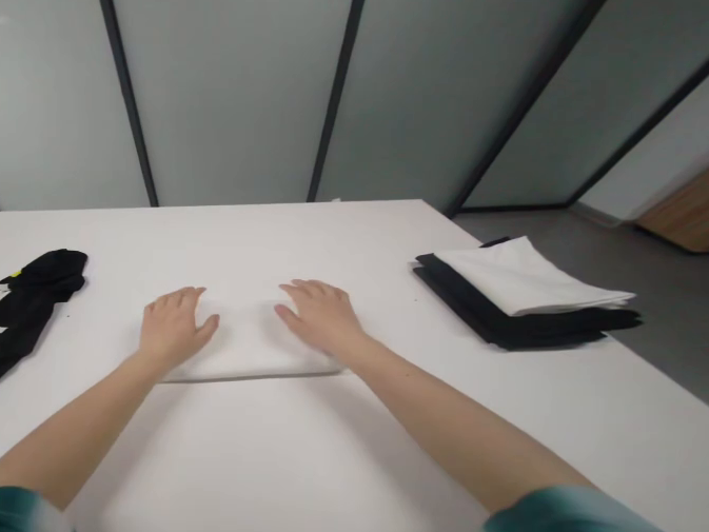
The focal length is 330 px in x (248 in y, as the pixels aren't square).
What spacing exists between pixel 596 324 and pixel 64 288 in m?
0.863

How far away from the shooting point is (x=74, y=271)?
1.617ft

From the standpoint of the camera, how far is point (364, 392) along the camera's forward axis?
0.418 m

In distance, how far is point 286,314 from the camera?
436 millimetres

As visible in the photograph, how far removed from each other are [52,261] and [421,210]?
945 millimetres

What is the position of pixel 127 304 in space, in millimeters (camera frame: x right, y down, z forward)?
(-368, 82, 460)

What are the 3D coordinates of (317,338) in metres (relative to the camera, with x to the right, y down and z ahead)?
(-0.043, 0.118, 0.407)

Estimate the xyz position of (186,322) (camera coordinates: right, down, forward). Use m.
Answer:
(-0.202, 0.093, 0.367)

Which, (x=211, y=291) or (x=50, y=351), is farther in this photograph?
(x=211, y=291)

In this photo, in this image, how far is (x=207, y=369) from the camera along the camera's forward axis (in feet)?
1.244

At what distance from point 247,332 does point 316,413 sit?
0.537 feet

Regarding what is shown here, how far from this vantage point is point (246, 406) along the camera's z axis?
0.355 metres

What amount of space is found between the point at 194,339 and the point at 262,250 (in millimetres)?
375

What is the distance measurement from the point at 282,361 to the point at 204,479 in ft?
0.634

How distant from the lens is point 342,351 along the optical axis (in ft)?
1.266

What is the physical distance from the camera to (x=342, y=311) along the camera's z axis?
0.449 m

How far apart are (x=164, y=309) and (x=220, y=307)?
108mm

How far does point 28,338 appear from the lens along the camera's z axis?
34.4 centimetres

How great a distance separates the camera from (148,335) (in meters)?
0.343
